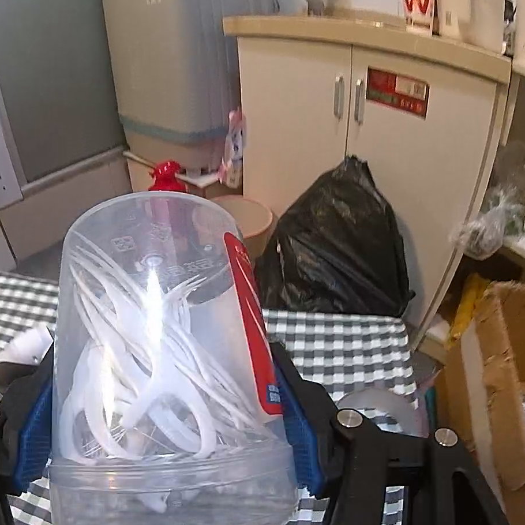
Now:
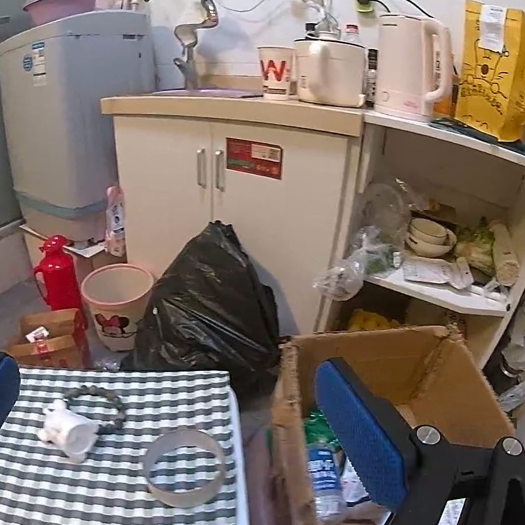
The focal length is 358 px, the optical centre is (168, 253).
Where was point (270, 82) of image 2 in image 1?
[415, 14]
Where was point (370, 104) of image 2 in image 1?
[509, 56]
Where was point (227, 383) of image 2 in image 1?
[404, 333]
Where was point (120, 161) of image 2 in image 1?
[243, 85]
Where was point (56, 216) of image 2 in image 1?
[168, 142]
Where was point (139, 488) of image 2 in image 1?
hidden
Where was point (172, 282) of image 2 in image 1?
[300, 218]
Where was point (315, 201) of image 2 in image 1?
[460, 147]
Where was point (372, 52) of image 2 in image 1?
[508, 3]
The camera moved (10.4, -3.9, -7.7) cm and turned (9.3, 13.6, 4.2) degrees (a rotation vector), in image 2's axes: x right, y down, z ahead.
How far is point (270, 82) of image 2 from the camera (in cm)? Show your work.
In image 1: (415, 14)
Lens distortion: too large to triangulate
Depth by eye ~ 73.0 cm
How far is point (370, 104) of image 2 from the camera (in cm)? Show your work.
In image 1: (509, 56)
Lens distortion: too large to triangulate
Depth by eye ~ 71.0 cm
